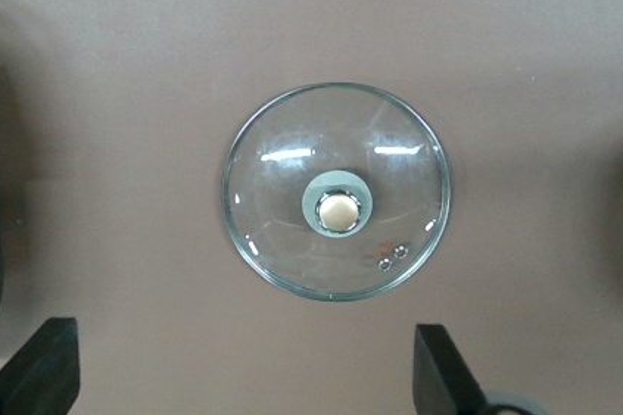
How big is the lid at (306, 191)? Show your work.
True span ≈ 24.1 cm
Edge pixels: (223, 191), (449, 191)
Apparent span = 449 - 223 = 226 px
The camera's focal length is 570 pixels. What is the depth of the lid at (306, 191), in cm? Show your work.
Distance = focal length · true span / apparent span = 570 · 24.1 / 226 = 60.8 cm
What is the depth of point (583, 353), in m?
0.631
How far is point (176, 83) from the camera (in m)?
0.598
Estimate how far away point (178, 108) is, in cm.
60.3
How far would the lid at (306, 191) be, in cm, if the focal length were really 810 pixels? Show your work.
Distance = focal length · true span / apparent span = 810 · 24.1 / 226 = 86.4 cm
